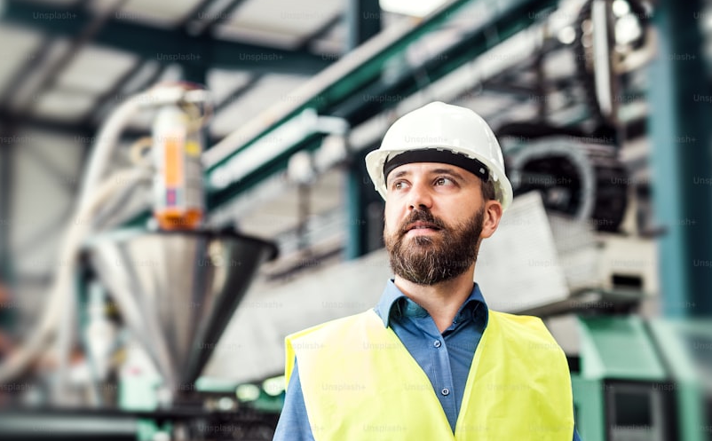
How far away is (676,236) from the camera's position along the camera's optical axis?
5.00 meters

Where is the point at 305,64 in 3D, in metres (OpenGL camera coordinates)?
(-0.51, 1.58, -8.95)

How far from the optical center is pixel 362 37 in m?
6.31

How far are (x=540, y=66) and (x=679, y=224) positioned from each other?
1.57 m

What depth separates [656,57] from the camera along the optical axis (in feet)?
17.7

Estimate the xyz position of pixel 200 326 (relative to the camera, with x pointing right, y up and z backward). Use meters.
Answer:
(-0.93, -0.63, -5.23)

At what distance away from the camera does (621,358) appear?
12.5ft

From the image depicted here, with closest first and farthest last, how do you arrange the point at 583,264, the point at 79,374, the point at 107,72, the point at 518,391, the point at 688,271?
the point at 518,391 < the point at 583,264 < the point at 688,271 < the point at 79,374 < the point at 107,72

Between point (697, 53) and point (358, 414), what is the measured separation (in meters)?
4.48

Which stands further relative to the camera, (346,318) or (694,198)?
(694,198)

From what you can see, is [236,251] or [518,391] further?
[236,251]

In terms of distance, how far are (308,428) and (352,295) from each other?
3.27 m

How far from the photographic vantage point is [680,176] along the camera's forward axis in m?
5.09

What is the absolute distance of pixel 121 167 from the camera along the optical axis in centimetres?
654

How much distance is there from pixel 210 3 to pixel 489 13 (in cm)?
380

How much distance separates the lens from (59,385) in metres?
6.15

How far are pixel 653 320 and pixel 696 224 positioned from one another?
108 centimetres

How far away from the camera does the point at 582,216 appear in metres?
4.02

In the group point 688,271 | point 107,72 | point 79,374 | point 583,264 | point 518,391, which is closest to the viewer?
point 518,391

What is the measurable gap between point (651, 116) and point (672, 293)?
1134 millimetres

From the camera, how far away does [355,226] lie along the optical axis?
21.3ft

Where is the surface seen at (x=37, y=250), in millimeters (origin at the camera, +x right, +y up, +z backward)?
(-3684, -349, -10125)

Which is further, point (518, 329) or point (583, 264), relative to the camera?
point (583, 264)
